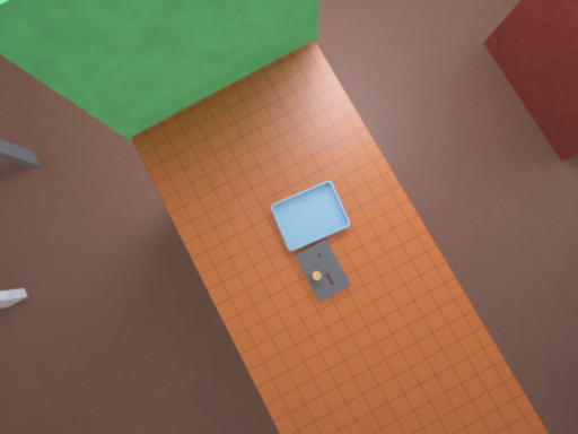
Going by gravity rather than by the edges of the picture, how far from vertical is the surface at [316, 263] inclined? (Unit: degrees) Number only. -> 89
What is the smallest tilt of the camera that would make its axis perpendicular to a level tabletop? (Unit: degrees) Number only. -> 6
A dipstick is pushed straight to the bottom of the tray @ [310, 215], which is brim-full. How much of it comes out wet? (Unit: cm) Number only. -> 1.6
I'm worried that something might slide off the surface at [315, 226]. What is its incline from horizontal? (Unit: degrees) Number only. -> 0
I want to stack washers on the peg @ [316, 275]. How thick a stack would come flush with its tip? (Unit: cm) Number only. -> 2.7
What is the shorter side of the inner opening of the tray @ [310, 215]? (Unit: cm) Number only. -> 14.8
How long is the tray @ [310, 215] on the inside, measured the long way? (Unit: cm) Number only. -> 19.9
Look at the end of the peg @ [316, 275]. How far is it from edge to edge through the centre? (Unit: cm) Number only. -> 2.7
